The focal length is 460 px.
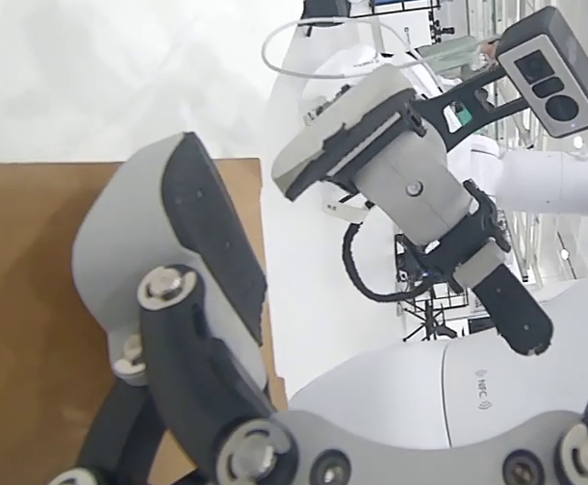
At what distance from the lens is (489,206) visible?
0.22 metres

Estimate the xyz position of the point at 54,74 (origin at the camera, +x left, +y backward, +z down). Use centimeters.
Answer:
(11.0, -23.6, -7.8)

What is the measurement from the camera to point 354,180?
22.0cm

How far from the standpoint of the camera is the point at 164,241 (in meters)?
0.10

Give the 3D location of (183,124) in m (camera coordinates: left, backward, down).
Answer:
(0.076, -0.341, -0.082)

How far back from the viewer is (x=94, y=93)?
0.26 m

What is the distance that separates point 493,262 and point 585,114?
3.85 inches

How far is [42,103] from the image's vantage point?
0.752 ft

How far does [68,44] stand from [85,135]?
0.04m

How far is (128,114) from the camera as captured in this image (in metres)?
0.29

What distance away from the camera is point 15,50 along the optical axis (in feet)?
0.71

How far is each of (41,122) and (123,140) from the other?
0.06 meters

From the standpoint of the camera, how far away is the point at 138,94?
0.968ft

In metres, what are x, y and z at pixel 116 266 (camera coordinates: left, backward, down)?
(0.033, -0.101, 0.004)

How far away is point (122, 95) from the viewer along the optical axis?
0.28m
